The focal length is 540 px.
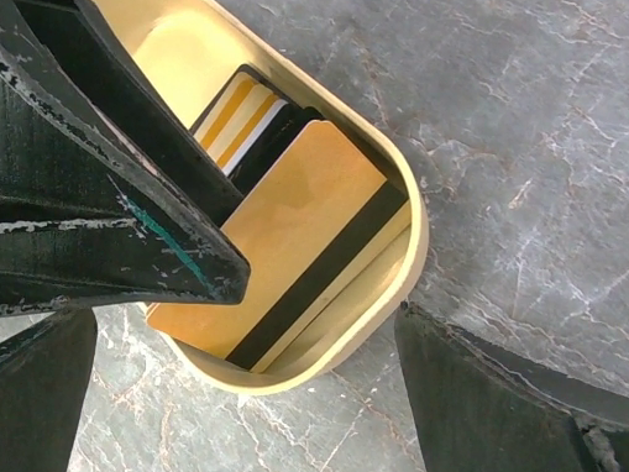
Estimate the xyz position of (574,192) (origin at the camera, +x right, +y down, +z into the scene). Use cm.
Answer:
(8.8, -1.5, 19.5)

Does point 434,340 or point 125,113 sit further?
point 125,113

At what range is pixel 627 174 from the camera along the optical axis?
19.1 centimetres

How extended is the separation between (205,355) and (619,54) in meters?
0.177

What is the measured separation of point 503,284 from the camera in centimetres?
19.7

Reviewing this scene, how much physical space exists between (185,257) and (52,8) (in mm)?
70

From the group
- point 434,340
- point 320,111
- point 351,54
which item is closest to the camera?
point 434,340

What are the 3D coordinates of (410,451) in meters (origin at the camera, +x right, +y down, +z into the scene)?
(0.034, 0.079, 0.198)

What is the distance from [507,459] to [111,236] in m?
0.093

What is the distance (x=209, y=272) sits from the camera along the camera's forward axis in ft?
0.439

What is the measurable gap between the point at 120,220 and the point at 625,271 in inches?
6.35

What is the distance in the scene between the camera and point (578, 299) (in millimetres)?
190

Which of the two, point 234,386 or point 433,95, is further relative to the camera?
point 433,95

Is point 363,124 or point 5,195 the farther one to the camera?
point 363,124

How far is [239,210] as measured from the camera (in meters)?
0.163

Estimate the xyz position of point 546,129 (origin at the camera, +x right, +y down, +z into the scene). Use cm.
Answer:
(8.1, -3.8, 20.0)

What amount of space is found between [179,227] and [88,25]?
5.8 cm

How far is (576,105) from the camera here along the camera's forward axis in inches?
7.83

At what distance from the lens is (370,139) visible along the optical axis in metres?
0.176

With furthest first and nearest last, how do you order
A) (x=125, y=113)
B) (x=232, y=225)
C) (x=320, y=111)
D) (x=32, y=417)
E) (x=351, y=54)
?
(x=351, y=54)
(x=320, y=111)
(x=232, y=225)
(x=125, y=113)
(x=32, y=417)

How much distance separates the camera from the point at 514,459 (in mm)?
87

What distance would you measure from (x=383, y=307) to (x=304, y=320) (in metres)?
0.041

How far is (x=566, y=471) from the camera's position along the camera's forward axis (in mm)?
73
